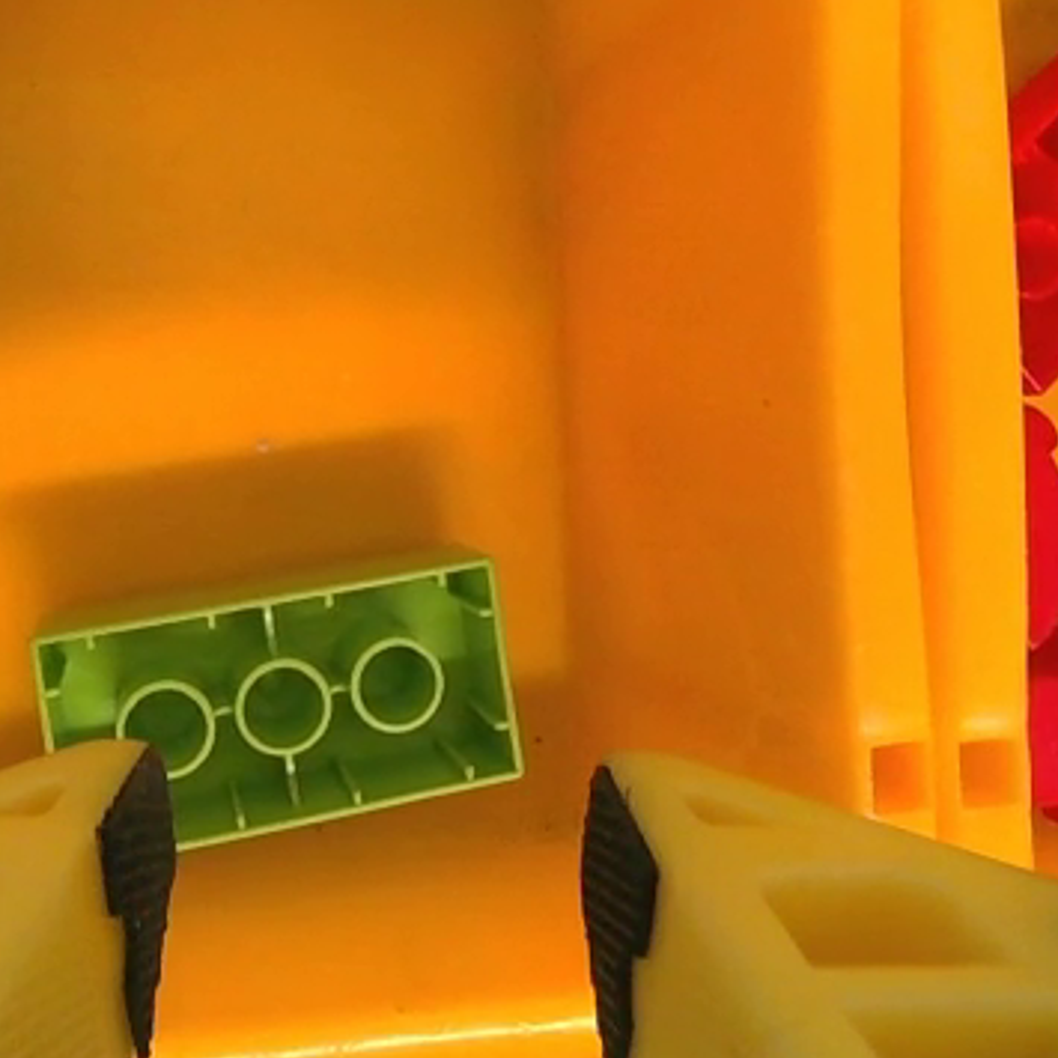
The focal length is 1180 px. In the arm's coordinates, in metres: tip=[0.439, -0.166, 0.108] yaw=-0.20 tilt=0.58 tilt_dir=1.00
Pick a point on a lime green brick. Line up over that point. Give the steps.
Lime green brick: pixel (284, 695)
Where the gripper would land: (261, 666)
Gap right in the image: about 0.004 m
Gap up in the image: about -0.004 m
Image right, in the arm's axes = (cos(yaw), sin(yaw)) = (cos(-0.20), sin(-0.20)) = (0.980, -0.199)
Image up, in the arm's axes = (-sin(yaw), cos(yaw)) = (0.199, 0.980)
Move = gap right * image right + gap up * image up = 0.004 * (0.980, -0.199) + (-0.004) * (0.199, 0.980) = (0.003, -0.005) m
Goal = tip + move = (0.439, -0.166) + (0.003, -0.005) = (0.442, -0.171) m
Distance to move = sqrt(0.003^2 + (-0.005)^2) = 0.006 m
Lined up already (within 0.02 m)? 0.006 < 0.02, so yes
